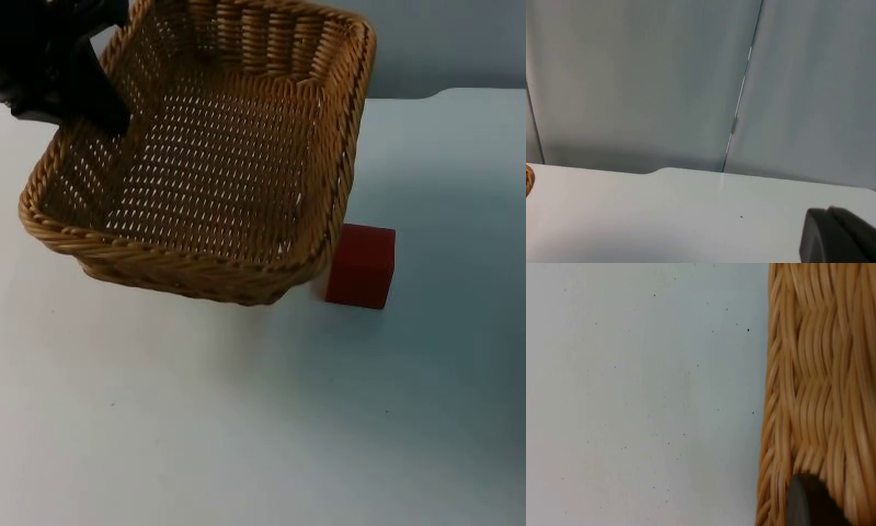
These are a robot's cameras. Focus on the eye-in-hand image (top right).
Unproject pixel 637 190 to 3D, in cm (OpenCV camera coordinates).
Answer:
(-12.5, 9.9, 66.9)

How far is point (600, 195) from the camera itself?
0.65 meters

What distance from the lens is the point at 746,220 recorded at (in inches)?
25.25

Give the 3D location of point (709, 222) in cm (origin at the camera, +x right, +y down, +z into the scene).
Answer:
(1.7, 15.2, 62.7)

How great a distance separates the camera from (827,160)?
714 mm

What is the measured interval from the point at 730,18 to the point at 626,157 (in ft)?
1.24

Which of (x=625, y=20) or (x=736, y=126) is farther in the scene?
(x=736, y=126)

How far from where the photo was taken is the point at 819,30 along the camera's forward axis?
55.2 cm

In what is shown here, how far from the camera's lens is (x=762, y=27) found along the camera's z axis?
0.56 meters

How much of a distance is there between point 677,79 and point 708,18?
0.406ft

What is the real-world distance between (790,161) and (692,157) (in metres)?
0.21

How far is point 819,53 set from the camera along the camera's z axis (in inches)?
22.62

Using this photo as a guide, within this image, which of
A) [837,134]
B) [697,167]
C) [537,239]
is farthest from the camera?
[697,167]

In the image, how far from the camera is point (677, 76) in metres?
0.62

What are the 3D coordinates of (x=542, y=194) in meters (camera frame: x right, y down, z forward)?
(-0.297, 0.101, 0.631)

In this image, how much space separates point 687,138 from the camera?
27.78 inches

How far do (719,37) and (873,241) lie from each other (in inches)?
20.30

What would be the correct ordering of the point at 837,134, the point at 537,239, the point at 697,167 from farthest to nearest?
the point at 697,167, the point at 837,134, the point at 537,239

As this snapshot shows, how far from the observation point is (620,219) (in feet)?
2.00

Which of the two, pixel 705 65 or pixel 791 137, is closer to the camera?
pixel 705 65

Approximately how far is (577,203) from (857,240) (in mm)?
601

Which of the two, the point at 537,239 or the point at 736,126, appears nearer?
the point at 537,239

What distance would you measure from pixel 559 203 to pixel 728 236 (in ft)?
1.03
